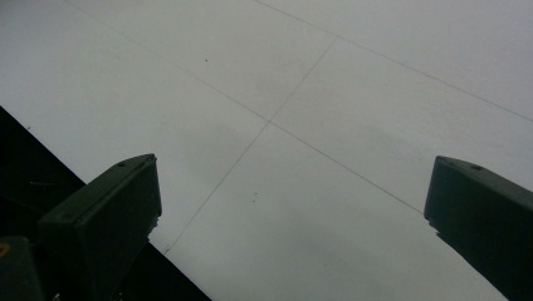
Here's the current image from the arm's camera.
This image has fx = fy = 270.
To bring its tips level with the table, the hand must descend 6.4 centimeters.
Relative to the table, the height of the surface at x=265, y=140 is 0.0 centimeters.
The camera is 17.1 centimeters above the table.
